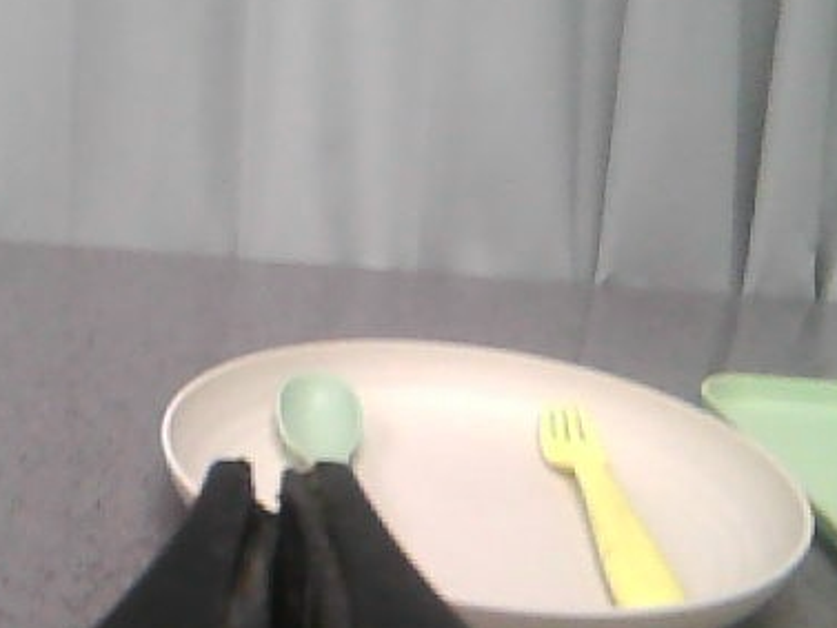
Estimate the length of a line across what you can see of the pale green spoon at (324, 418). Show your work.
Actual size: about 3.5 cm
Endpoints: (279, 425), (360, 414)
Size in the image = sqrt((360 - 279)^2 + (425 - 414)^2) = 82 px
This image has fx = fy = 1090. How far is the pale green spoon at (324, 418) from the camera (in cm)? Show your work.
Depth = focal length * actual size / size in the image = 1090 * 3.5 / 82 = 46.5 cm
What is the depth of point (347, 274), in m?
0.77
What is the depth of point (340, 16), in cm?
74.2
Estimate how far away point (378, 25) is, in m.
0.74
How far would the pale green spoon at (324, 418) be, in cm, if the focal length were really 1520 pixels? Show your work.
Depth = focal length * actual size / size in the image = 1520 * 3.5 / 82 = 64.9 cm
